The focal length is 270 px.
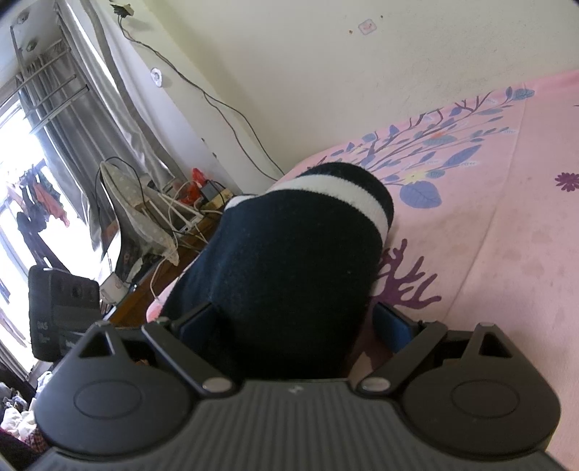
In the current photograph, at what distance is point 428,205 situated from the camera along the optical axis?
213mm

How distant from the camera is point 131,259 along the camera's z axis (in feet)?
2.89

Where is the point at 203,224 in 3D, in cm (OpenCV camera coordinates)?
(-30.2, -6.1, 84.0)

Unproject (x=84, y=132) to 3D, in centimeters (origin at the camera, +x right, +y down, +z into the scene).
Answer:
(-179.5, -94.2, 161.7)

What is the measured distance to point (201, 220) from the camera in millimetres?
846

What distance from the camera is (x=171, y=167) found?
3.446ft

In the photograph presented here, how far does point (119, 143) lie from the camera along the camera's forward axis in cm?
174.1

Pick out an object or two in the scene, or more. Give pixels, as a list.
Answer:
- white band (339, 192)

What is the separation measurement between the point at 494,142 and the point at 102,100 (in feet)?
5.32

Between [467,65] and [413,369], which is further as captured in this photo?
[467,65]

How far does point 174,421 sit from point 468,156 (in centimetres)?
30.7

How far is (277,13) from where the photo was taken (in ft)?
1.43

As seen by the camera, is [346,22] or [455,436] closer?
[455,436]

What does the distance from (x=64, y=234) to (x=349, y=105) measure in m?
2.22

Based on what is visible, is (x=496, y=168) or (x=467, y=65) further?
(x=467, y=65)

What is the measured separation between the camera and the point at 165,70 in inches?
26.94

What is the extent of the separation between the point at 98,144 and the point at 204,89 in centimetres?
169.6

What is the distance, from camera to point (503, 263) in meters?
0.12
